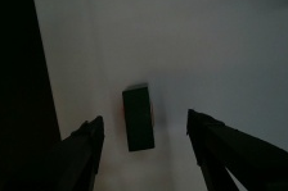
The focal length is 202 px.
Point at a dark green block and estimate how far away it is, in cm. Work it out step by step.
Position in the image: (138, 119)
Edge pixels: (125, 118), (152, 115)
Size in pixels = √((152 − 125)² + (118 − 115)²) = 27 px
Physical size ≈ 2.2 cm
Depth = focal length × physical size ÷ size in pixels = 202 × 2.2 ÷ 27 = 16.5 cm
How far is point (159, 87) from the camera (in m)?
0.181
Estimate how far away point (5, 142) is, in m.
0.198
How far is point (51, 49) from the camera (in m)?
0.183
